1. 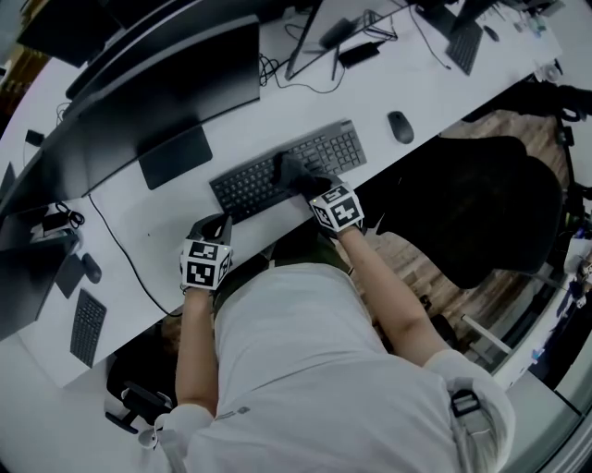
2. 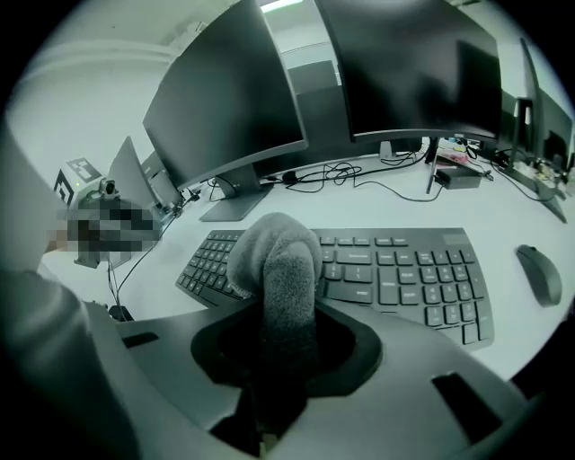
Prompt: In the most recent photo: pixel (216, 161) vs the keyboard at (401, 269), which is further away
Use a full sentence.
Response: In terms of distance to the camera, between pixel (216, 161) and the keyboard at (401, 269) the larger belongs to pixel (216, 161).

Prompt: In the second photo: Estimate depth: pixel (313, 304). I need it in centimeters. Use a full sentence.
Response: The camera sees pixel (313, 304) at a depth of 7.9 centimetres.

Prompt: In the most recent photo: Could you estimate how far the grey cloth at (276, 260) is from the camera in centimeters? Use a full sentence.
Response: The camera sees the grey cloth at (276, 260) at a depth of 9.3 centimetres.

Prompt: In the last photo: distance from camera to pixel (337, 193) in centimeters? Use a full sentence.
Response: The depth of pixel (337, 193) is 28.3 centimetres.

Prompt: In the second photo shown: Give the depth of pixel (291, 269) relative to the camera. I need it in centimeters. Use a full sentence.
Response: Along the camera's viewing axis, pixel (291, 269) is 8.8 centimetres out.

